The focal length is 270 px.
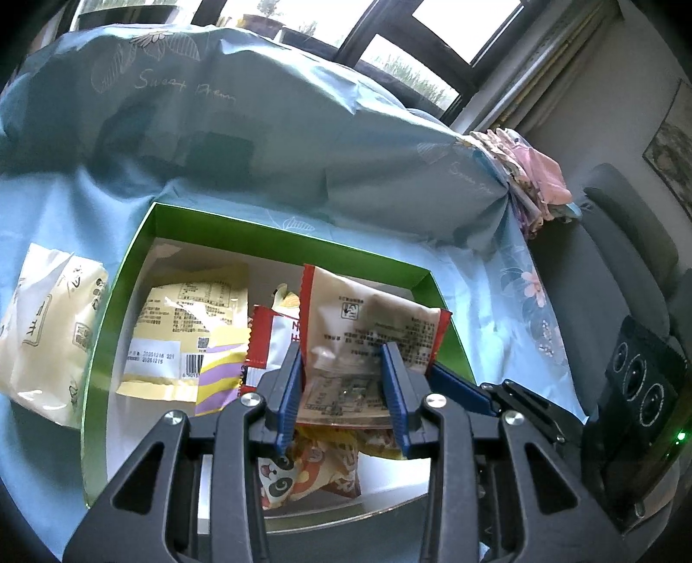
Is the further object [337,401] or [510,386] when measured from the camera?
[510,386]

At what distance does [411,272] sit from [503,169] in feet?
1.910

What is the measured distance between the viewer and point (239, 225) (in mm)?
186

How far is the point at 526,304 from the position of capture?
545 mm

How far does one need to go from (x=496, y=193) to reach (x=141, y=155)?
0.737m

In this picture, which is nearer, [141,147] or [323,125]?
[141,147]

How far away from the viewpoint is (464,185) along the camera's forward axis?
0.514 metres

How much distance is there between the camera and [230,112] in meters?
0.275

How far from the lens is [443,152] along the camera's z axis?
0.456 metres

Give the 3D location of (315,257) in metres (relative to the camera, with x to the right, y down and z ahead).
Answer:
(-0.027, -0.022, 0.229)

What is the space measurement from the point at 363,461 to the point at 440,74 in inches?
54.97

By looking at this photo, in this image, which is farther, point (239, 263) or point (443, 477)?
point (239, 263)

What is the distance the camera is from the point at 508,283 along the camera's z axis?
57.1 cm

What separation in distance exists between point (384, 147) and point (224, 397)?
16.52 inches

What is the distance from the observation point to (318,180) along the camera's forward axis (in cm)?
37.5

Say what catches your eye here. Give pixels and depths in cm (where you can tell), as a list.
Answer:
- pale yellow bag (48, 329)
- open green box (281, 243): 20.8 cm
- yellow packet (190, 320): 15.1 cm
- red-and-white packet (273, 342): 12.3 cm
- panda packet (302, 471): 11.8 cm
- blue floral cloth (497, 303): 48.0 cm

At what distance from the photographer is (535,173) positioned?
548 millimetres

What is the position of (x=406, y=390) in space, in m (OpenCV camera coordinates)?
(0.021, 0.037, 0.086)
